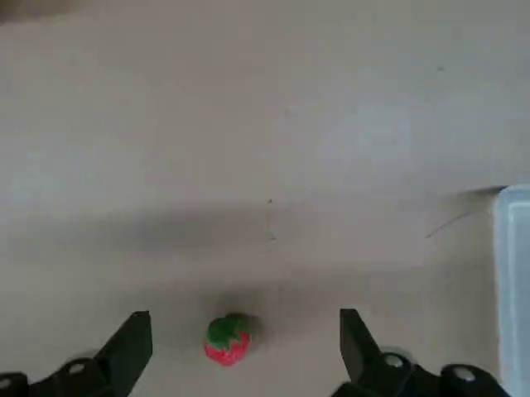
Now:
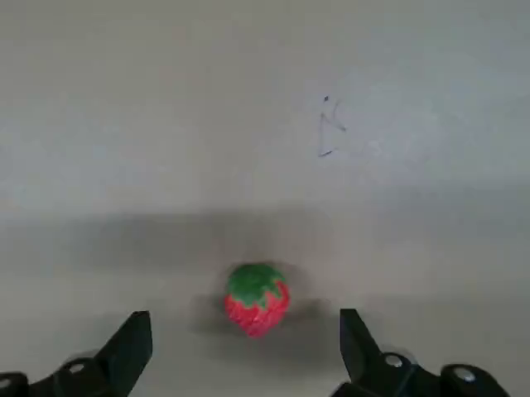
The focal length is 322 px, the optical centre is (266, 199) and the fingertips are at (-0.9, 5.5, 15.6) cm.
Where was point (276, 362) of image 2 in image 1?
[243, 384]
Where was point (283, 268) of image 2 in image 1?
[246, 319]
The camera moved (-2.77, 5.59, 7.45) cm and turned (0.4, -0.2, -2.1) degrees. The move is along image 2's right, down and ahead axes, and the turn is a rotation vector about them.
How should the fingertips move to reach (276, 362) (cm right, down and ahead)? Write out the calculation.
Match in image 1: (243, 384)
Lens distortion: small
With the camera's turn undone = (243, 384) rotated by (-0.4, 0.2, 2.1) degrees = (237, 386)
Disparity in x = 237 - 276 = -39 px
Pixels from centre = 237 - 266 = -29 px
Depth = (focal length * move right - pixels from centre * move ahead) / disparity = (322 * (-2.77) - (-29) * 7.45) / (-39) = (-891.94 - (-216.05)) / (-39) = -675.89 / (-39) = 17.3 cm
Right of the camera = (x - centre x) * depth / focal length = (276 - 266) * 17.3 / 322 = 0.5 cm
Down from the camera = (y - centre y) * depth / focal length = (362 - 199) * 17.3 / 322 = 8.8 cm
From the fingertips = (right, down, depth) - fingertips = (0.5, 8.8, 17.3) - (-0.9, 5.5, 15.6) = (1.4, 3.3, 1.7) cm
Between the fingers? no
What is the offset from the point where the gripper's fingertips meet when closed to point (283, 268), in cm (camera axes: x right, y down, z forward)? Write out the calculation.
Match in image 1: (246, 319)
Lens distortion: small
With the camera's turn undone = (246, 319) rotated by (-0.4, 0.2, 2.1) degrees = (243, 321)
Disparity in y = 321 - 268 = 53 px
Pixels from centre = 321 - 199 = 122 px
Depth = (focal length * move down - pixels from centre * move ahead) / disparity = (322 * 5.59 - 122 * 7.45) / 53 = (1799.98 - 908.9) / 53 = 891.08 / 53 = 16.8 cm
Right of the camera = (x - centre x) * depth / focal length = (283 - 266) * 16.8 / 322 = 0.9 cm
Down from the camera = (y - centre y) * depth / focal length = (268 - 199) * 16.8 / 322 = 3.6 cm
From the fingertips = (right, down, depth) - fingertips = (0.9, 3.6, 16.8) - (-0.9, 5.5, 15.6) = (1.8, -1.9, 1.2) cm
Between the fingers? maybe
